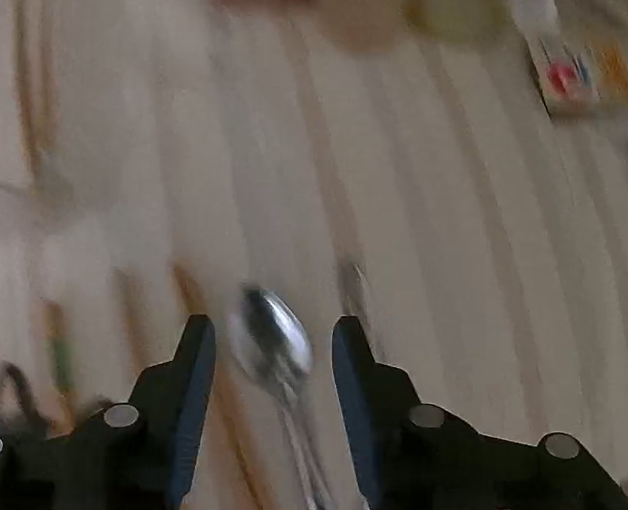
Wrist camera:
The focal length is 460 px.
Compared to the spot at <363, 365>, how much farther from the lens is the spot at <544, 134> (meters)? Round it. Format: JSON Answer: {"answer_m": 0.15}
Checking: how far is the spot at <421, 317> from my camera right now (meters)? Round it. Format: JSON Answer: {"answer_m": 0.23}
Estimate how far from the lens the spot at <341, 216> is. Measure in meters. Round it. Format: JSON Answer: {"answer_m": 0.24}
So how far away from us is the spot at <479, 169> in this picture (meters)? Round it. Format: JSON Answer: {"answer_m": 0.24}
